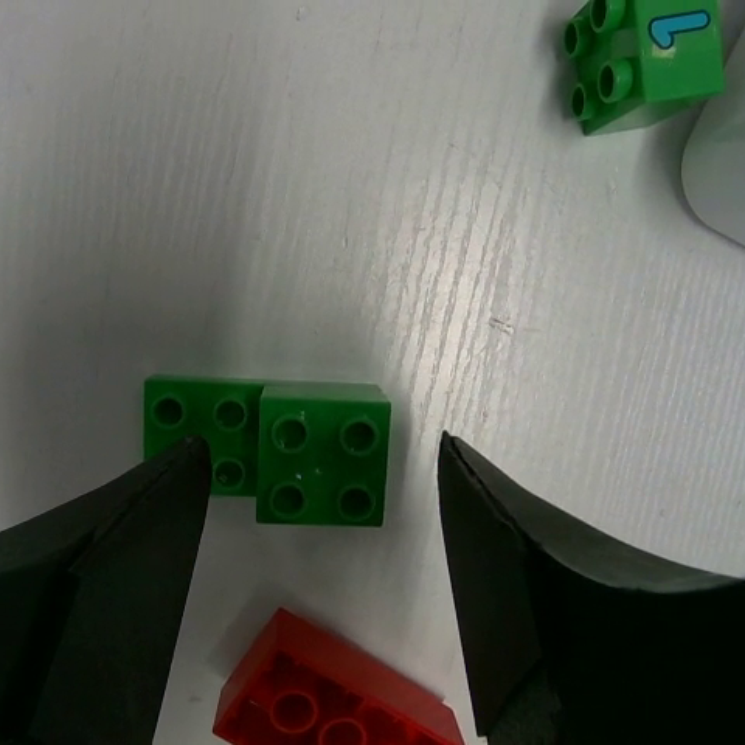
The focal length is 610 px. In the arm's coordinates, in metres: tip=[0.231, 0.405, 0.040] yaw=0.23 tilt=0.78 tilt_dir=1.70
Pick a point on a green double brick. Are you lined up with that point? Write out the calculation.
Green double brick: pixel (301, 449)
Where the gripper would land, going straight down: (322, 449)
Offset right in the image ≈ -0.005 m
Offset up in the image ≈ 0.001 m
Image right, in the arm's axes = (cos(yaw), sin(yaw)) = (cos(0.23), sin(0.23)) = (0.974, 0.228)
Image up, in the arm's axes = (-sin(yaw), cos(yaw)) = (-0.228, 0.974)
Move = offset right × image right + offset up × image up = -0.005 × (0.974, 0.228) + 0.001 × (-0.228, 0.974) = (-0.005, 0.000) m
New position = tip + move = (0.231, 0.405) + (-0.005, 0.000) = (0.226, 0.405) m
Distance to move = √((-0.005)² + 0.000²) = 0.005 m
Lined up (within 0.02 m)? 0.005 < 0.02, so yes
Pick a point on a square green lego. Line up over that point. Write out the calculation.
Square green lego: pixel (325, 430)
Where the gripper would land, going straight down: (322, 449)
Offset right in the image ≈ 0.000 m
Offset up in the image ≈ 0.005 m
Image right, in the arm's axes = (cos(yaw), sin(yaw)) = (cos(0.23), sin(0.23)) = (0.974, 0.228)
Image up, in the arm's axes = (-sin(yaw), cos(yaw)) = (-0.228, 0.974)
Move = offset right × image right + offset up × image up = 0.000 × (0.974, 0.228) + 0.005 × (-0.228, 0.974) = (-0.001, 0.005) m
New position = tip + move = (0.231, 0.405) + (-0.001, 0.005) = (0.230, 0.410) m
Distance to move = √((-0.001)² + 0.005²) = 0.005 m
Lined up before moving (within 0.02 m)? 0.005 < 0.02, so yes
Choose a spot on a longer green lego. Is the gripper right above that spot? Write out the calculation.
Longer green lego: pixel (646, 58)
Where the gripper would land, going straight down: (322, 449)
Offset right in the image ≈ 0.073 m
Offset up in the image ≈ 0.091 m
Image right, in the arm's axes = (cos(yaw), sin(yaw)) = (cos(0.23), sin(0.23)) = (0.974, 0.228)
Image up, in the arm's axes = (-sin(yaw), cos(yaw)) = (-0.228, 0.974)
Move = offset right × image right + offset up × image up = 0.073 × (0.974, 0.228) + 0.091 × (-0.228, 0.974) = (0.050, 0.105) m
New position = tip + move = (0.231, 0.405) + (0.050, 0.105) = (0.281, 0.510) m
Distance to move = √(0.050² + 0.105²) = 0.116 m
Lined up (within 0.02 m)? 0.116 ≥ 0.02, so no
